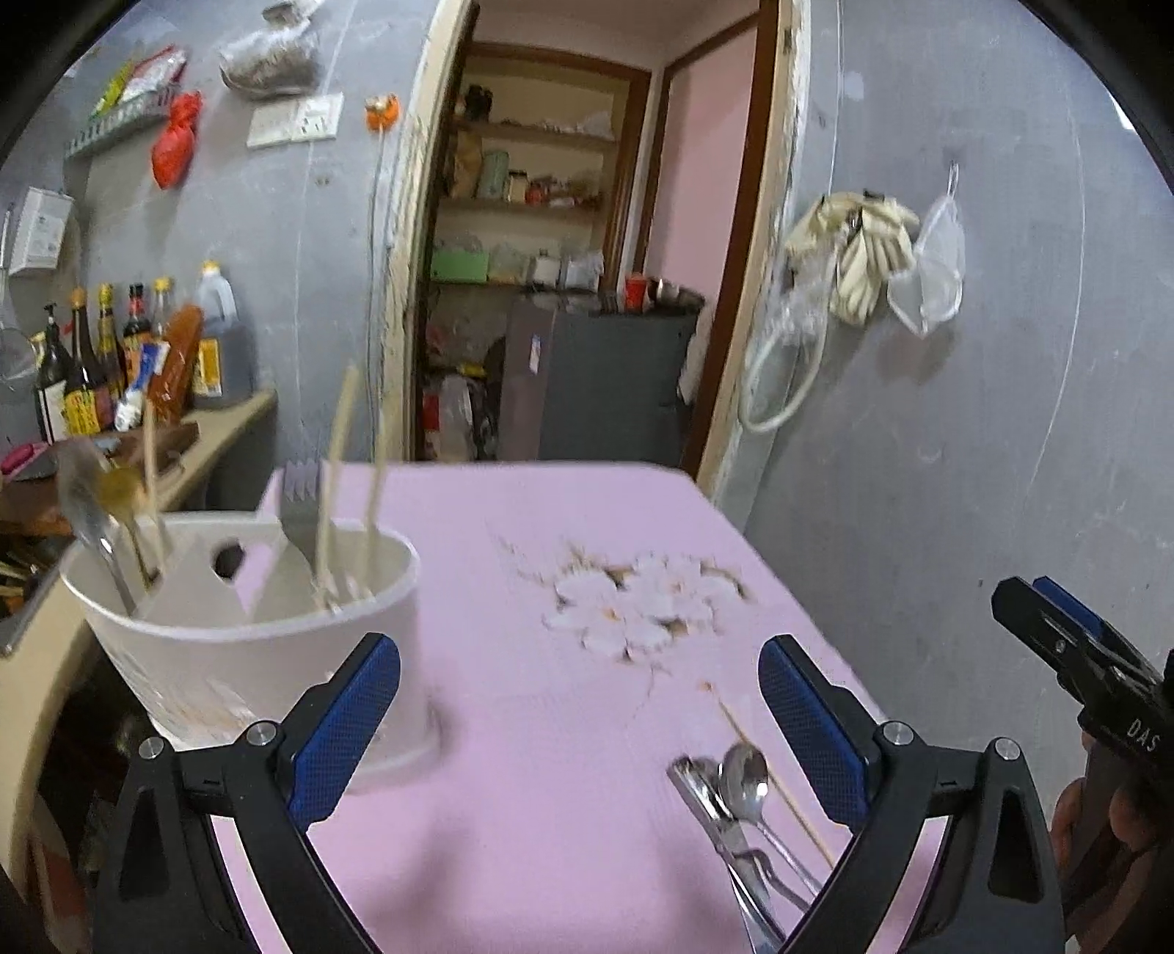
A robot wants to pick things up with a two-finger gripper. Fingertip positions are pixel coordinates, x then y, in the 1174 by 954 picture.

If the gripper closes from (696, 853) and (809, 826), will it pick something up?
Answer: No

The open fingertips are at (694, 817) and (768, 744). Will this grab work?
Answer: Yes

